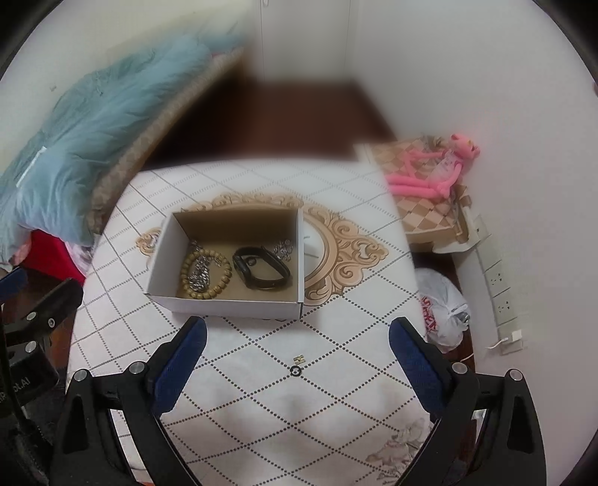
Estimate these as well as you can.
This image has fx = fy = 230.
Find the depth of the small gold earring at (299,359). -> Roughly 25.1 centimeters from the viewpoint.
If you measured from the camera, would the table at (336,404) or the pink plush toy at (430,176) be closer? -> Pretty sure it's the table.
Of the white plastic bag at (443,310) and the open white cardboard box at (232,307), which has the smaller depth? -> Closer: the open white cardboard box
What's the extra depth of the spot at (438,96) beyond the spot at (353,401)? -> It's 42.6 centimeters deeper.
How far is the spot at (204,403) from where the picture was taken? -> Close to 21.9 centimeters.
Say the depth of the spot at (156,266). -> Close to 23.9 centimeters.
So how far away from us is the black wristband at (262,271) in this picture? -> 30.9 centimeters, roughly.
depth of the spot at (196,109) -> Depth: 152.1 centimeters.
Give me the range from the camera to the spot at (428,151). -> It's about 74.3 centimeters away.
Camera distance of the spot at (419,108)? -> Somewhere near 82.5 centimeters.
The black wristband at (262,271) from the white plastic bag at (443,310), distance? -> Close to 53.1 centimeters.
